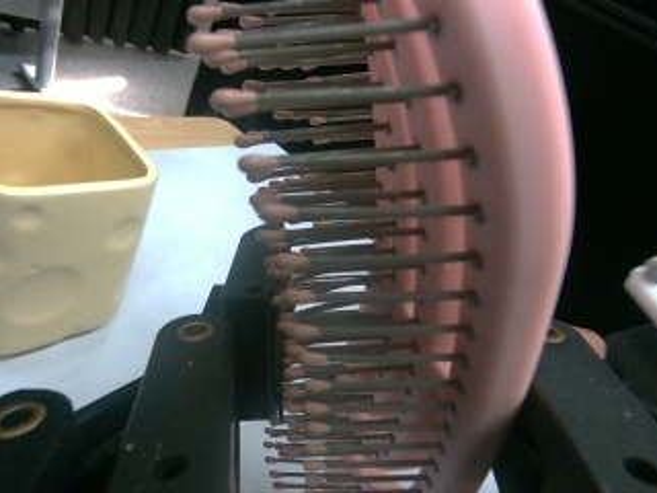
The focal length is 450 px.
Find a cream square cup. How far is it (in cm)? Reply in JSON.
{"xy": [40, 175], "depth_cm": 25.4}
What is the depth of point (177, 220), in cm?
38.2
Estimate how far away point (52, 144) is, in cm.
24.7
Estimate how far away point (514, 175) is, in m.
0.050
